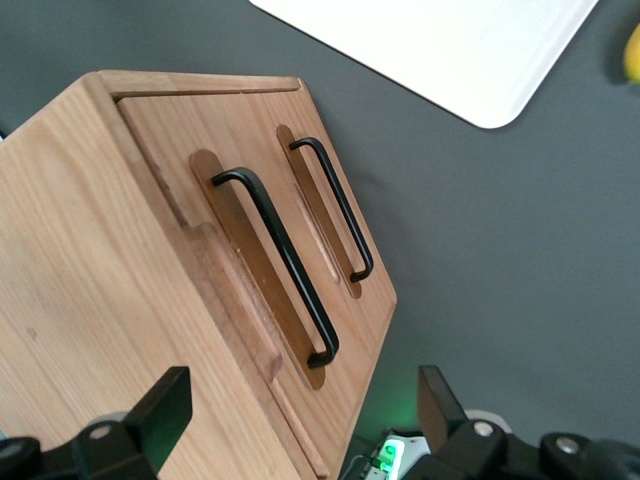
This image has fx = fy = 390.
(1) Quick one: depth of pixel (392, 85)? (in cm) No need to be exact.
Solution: ~47cm
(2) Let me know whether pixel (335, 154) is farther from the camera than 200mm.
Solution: yes
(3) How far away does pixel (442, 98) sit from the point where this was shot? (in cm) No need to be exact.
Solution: ~46cm
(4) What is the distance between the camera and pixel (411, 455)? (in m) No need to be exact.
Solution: ~0.63m
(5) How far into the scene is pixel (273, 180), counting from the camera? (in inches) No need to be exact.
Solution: ~14in
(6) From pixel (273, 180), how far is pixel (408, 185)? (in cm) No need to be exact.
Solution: ~22cm
